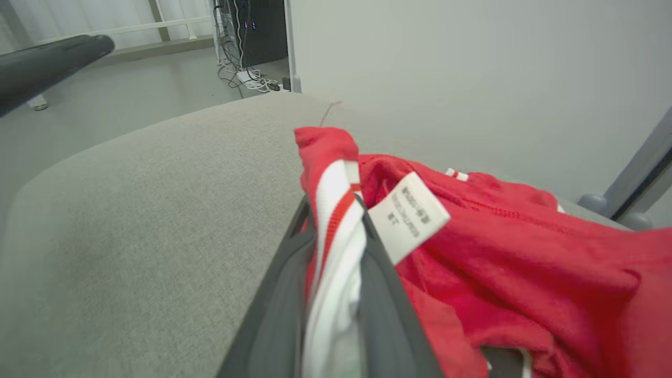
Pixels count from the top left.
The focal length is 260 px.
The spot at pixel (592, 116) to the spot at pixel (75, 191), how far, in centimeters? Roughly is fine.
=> Roughly 75cm.
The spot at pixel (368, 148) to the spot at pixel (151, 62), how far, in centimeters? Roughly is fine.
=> Roughly 283cm.
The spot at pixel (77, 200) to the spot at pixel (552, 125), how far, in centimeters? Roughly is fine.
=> Roughly 72cm.
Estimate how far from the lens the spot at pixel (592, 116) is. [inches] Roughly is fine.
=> The spot at pixel (592, 116) sits about 16in away.
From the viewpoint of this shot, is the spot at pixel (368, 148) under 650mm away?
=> Yes
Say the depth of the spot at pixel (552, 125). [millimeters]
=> 459mm or so.
